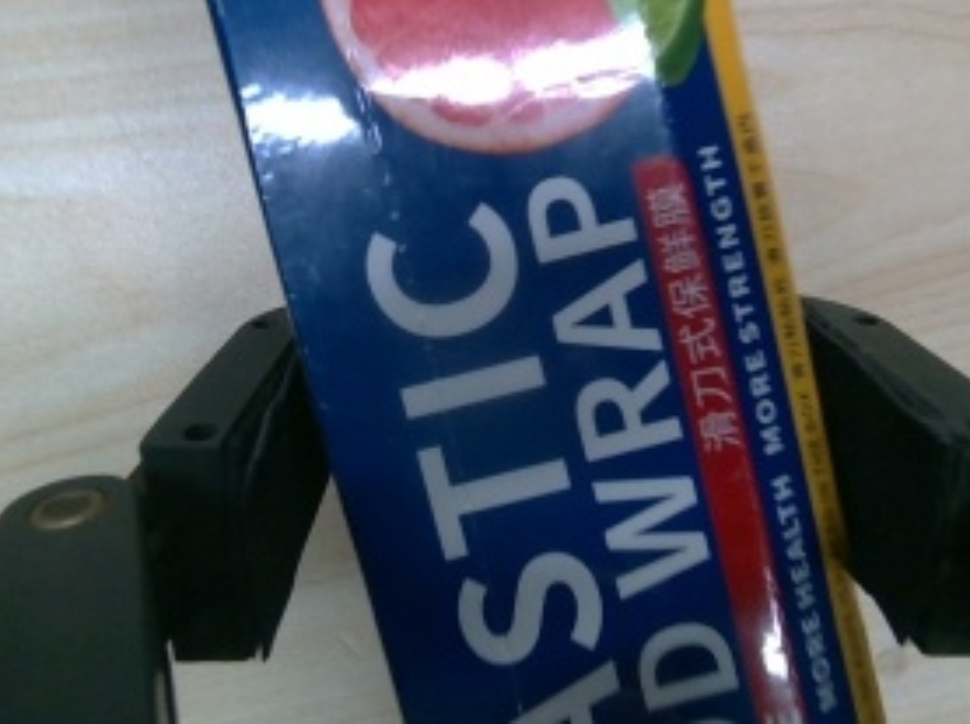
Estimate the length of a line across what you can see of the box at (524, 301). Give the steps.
Actual span ~ 4.5 cm
Edges: (303, 351), (778, 245)
Span in the image = sqrt((778 - 303)**2 + (351 - 245)**2) = 487 px
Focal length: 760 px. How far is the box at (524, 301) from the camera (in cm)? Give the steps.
Depth = focal length * actual span / span in the image = 760 * 4.5 / 487 = 7.0 cm
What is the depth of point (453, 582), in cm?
7.1
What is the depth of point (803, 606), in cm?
7.2
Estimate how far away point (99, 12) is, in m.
0.116
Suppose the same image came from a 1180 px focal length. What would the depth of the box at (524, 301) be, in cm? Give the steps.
Depth = focal length * actual span / span in the image = 1180 * 4.5 / 487 = 10.9 cm
